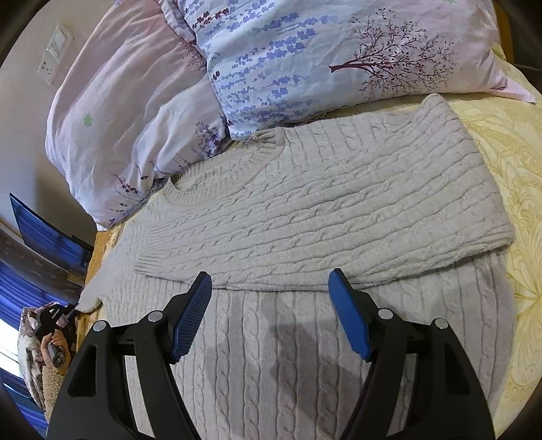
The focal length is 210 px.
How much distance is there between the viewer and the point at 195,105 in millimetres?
247

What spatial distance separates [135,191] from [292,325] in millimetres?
379

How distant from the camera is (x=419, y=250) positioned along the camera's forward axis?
10.2 cm

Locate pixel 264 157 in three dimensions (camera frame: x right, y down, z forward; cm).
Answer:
(-0.6, -7.0, 22.7)

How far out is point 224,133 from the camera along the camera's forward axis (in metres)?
0.280

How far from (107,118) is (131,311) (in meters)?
0.297

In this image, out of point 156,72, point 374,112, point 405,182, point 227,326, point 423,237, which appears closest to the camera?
point 423,237

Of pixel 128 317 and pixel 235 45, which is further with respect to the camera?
pixel 128 317

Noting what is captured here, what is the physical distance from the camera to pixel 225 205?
0.226 meters

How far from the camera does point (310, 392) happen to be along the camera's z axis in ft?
0.317

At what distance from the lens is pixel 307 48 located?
148 mm

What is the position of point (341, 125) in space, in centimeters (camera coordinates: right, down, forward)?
(7.3, -9.8, 18.9)

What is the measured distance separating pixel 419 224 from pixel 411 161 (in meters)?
0.054

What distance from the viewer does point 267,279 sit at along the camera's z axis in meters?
0.155

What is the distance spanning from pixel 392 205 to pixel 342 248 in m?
0.049

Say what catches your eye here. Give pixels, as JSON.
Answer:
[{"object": "cream bedsheet", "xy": [518, 176]}, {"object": "light grey cable-knit sweater", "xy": [322, 210]}]

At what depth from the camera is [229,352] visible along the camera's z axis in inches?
5.42

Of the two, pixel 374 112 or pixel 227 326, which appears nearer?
pixel 227 326
